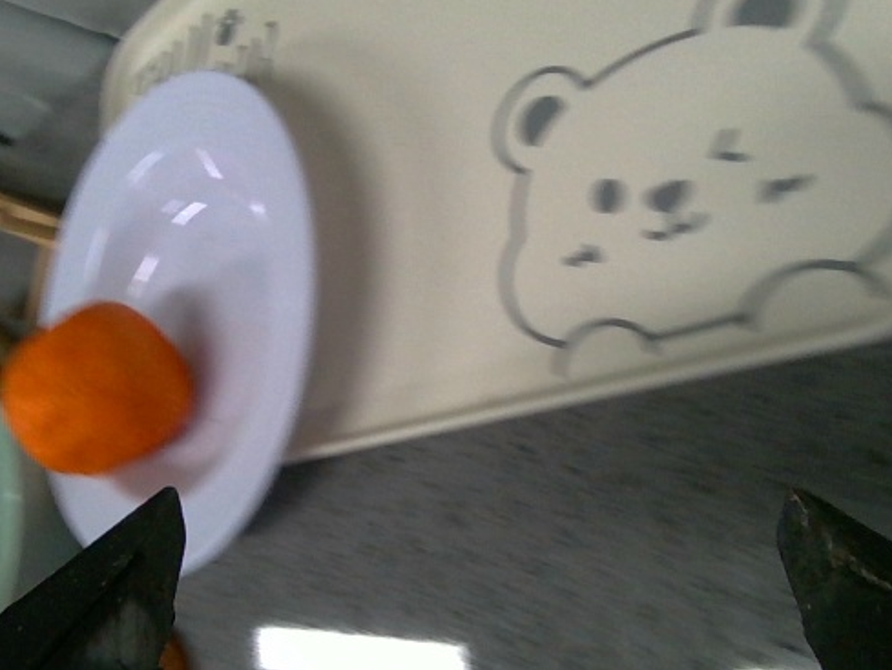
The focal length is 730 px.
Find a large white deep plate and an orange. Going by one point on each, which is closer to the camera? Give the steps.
Large white deep plate: pixel (188, 218), depth: about 36.3 cm
Orange: pixel (95, 389), depth: about 28.9 cm
Compare the depths: 28.9 < 36.3
Closer: orange
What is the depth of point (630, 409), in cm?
20.1
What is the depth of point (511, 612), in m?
0.221
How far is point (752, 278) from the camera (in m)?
0.178
